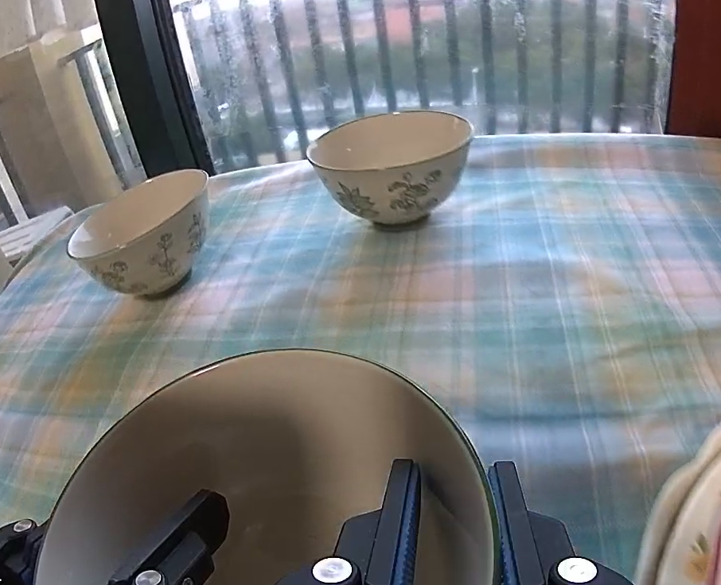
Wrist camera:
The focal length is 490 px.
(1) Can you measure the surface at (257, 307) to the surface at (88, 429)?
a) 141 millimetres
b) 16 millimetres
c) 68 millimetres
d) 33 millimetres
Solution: a) 141 millimetres
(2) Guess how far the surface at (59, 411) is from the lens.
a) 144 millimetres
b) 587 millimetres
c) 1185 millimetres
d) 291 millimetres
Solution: d) 291 millimetres
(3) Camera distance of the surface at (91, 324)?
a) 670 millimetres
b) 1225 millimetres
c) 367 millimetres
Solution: c) 367 millimetres
